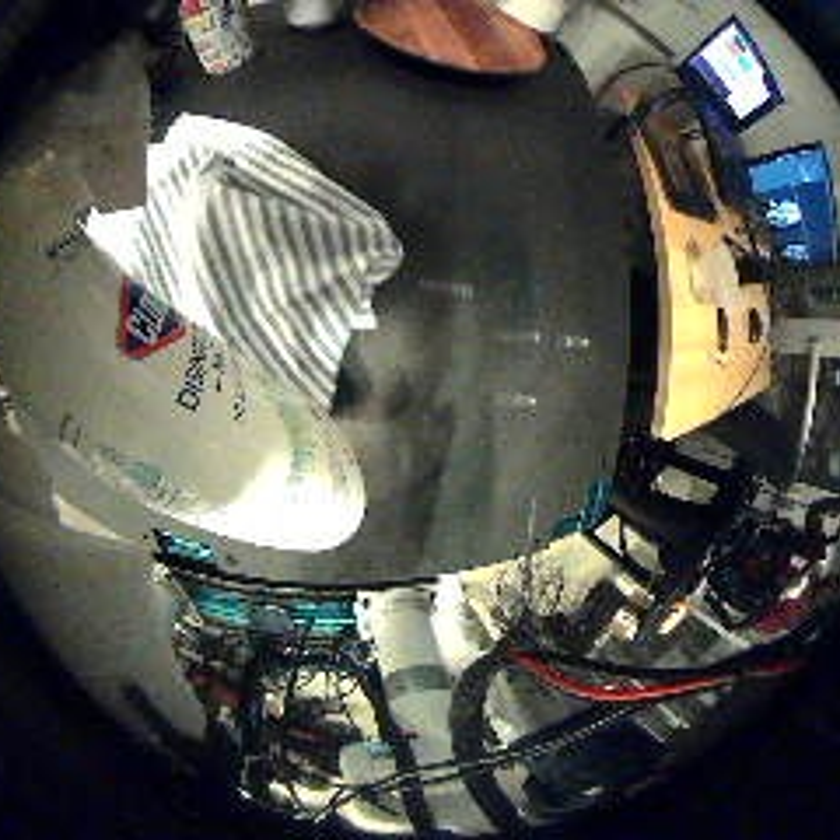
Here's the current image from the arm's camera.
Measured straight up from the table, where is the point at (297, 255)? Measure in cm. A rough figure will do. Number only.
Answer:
6
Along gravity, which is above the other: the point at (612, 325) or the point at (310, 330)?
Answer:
point at (310, 330)
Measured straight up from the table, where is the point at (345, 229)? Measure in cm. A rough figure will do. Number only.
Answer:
6
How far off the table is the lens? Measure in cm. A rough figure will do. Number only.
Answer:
23
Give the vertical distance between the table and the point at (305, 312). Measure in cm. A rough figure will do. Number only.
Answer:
4
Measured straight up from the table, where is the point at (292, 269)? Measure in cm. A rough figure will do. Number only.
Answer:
5
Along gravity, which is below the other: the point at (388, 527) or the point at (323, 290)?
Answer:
point at (388, 527)
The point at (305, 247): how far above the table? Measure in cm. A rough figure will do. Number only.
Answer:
6
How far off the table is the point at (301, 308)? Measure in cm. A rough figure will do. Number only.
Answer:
5
